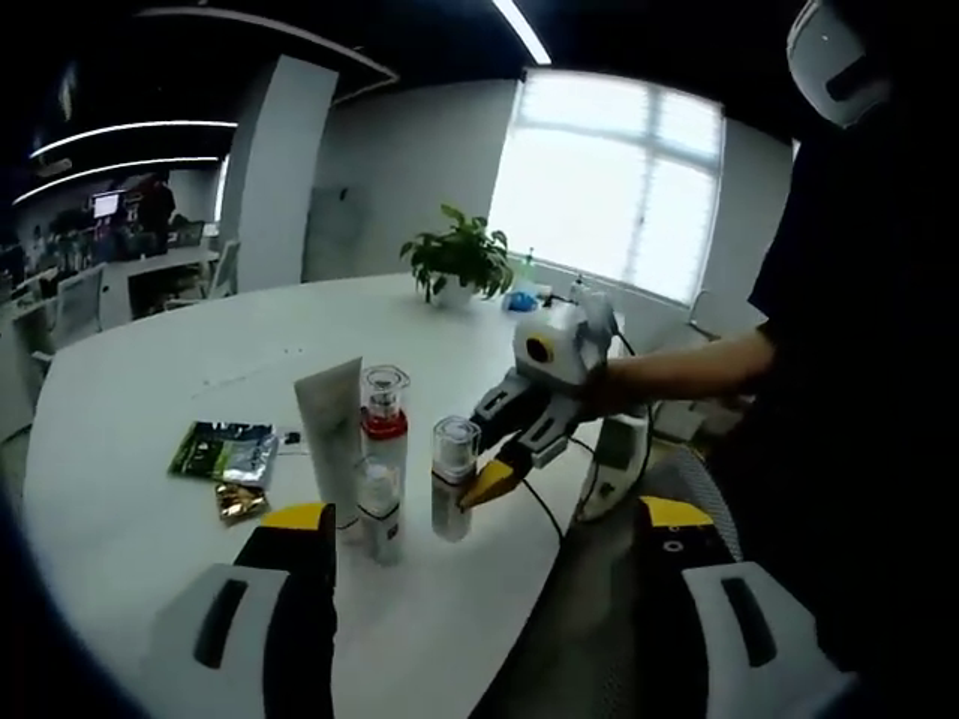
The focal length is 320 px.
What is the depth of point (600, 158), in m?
2.01
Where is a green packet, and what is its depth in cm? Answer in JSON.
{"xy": [234, 453], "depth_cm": 29.7}
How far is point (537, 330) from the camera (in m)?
0.25
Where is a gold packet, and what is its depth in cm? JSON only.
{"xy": [241, 502], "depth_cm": 24.2}
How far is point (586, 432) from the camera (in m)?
0.54
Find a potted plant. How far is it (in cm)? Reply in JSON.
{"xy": [457, 262], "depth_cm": 99.8}
